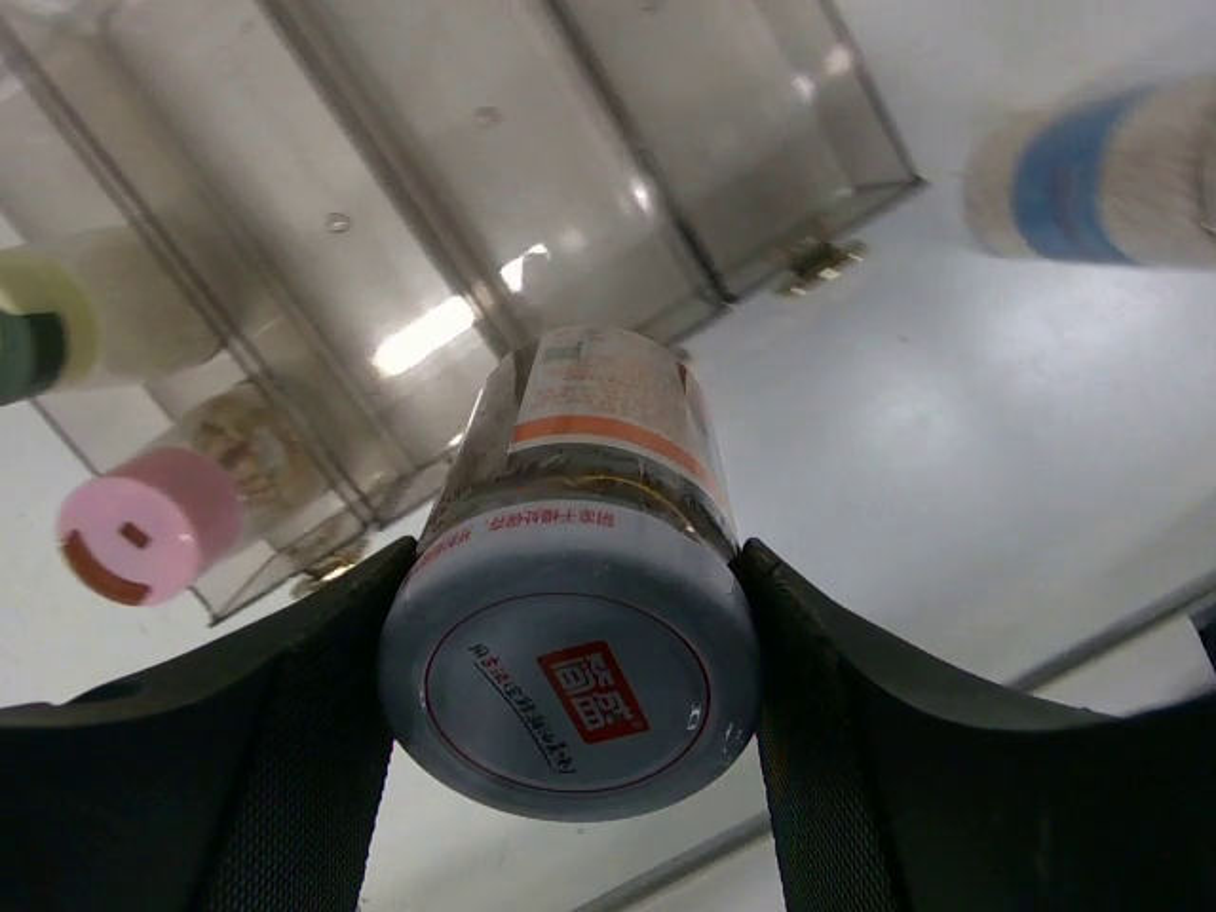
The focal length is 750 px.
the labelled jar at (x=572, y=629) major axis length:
101 mm
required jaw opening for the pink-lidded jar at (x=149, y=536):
46 mm
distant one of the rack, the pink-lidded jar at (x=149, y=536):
The rack
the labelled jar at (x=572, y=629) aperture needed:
56 mm
